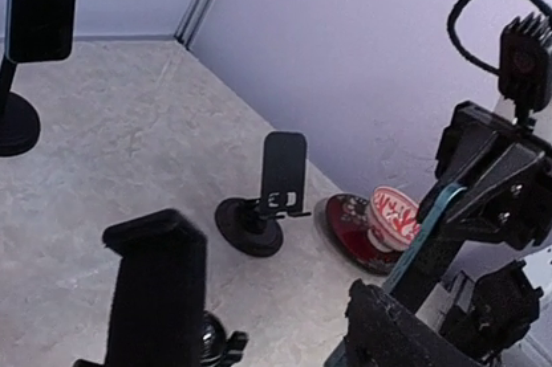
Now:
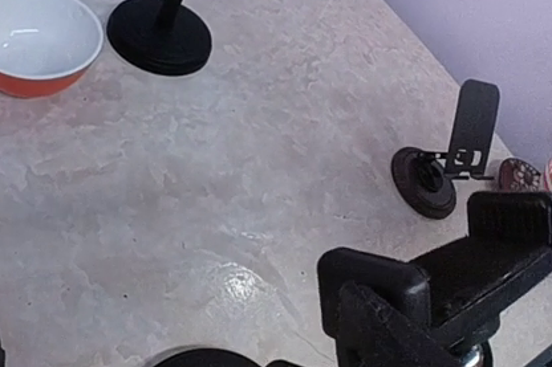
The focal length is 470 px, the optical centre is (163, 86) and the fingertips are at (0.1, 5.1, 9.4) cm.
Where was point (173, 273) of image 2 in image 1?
[19, 323]
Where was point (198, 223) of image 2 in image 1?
[37, 280]
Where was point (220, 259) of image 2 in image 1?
[60, 308]
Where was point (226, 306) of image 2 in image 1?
[70, 347]
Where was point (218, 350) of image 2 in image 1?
out of view
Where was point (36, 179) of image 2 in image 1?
out of view
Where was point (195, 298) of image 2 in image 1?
[42, 343]
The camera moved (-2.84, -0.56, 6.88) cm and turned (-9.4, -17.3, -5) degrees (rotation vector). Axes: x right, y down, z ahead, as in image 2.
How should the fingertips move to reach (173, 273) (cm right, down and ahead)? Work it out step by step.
In image 1: (19, 323)
Lens distortion: too large to triangulate
Depth by eye ≈ 31.9 cm
Right of the camera ≈ 0.7 cm
Down from the camera ≈ 13.4 cm
Offset = (right, down, depth) - fingertips = (0.7, 13.4, 31.9) - (0.1, 5.1, 9.4) = (0.6, 8.3, 22.5) cm
Between the fingers? no
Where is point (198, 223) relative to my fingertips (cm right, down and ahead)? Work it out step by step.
In image 1: (37, 280)
Lens distortion: too large to triangulate
Depth by eye ≈ 35.4 cm
Right of the camera ≈ 2.7 cm
Down from the camera ≈ 10.6 cm
Offset = (right, down, depth) - fingertips = (2.7, 10.6, 35.4) - (0.1, 5.1, 9.4) = (2.6, 5.5, 26.0) cm
Between the fingers? no
